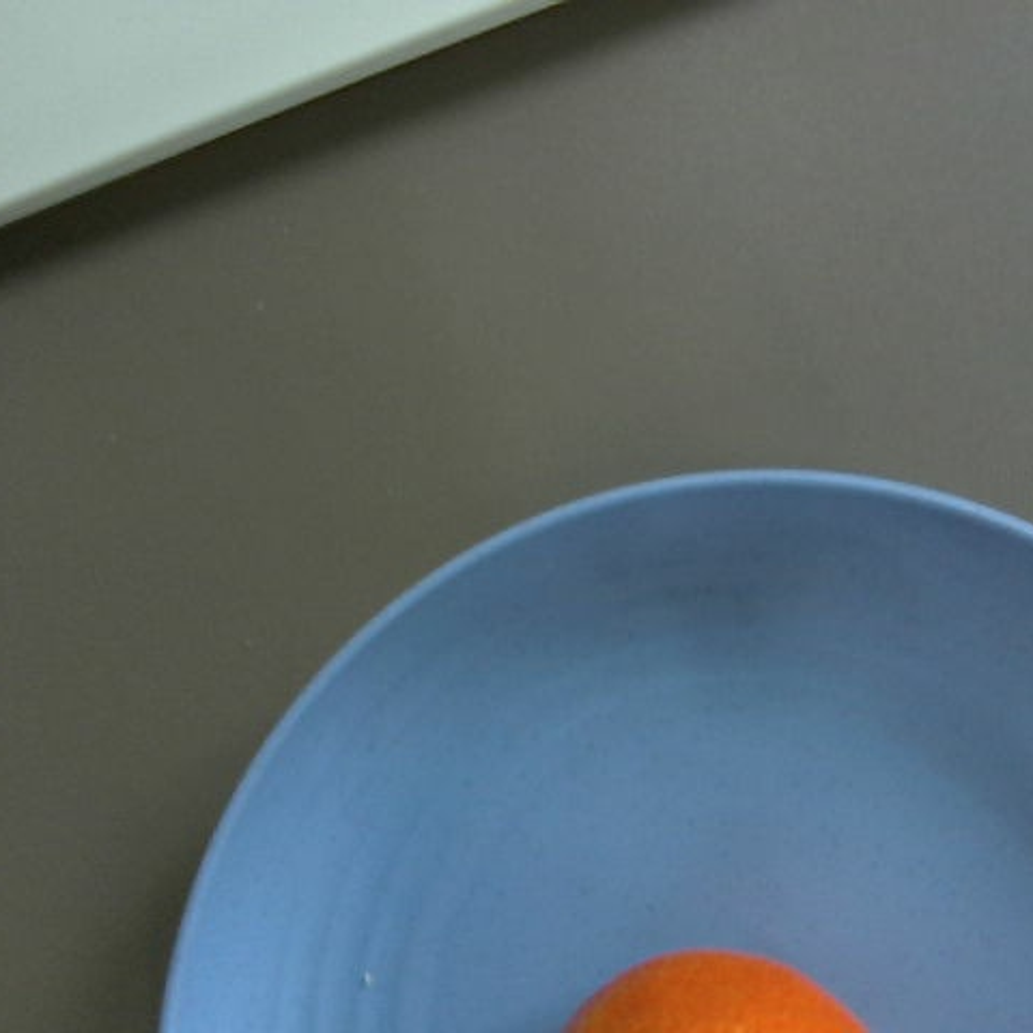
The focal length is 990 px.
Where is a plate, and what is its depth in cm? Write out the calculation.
Pixel: (853, 730)
Edges: (705, 476), (705, 943)
Apparent span = 943 - 476 = 467 px
Actual span ≈ 9.4 cm
Distance from the camera = focal length · actual span / apparent span = 990 · 9.4 / 467 = 19.9 cm
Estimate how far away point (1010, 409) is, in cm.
21.0
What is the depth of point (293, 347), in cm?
23.0
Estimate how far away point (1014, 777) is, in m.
0.19
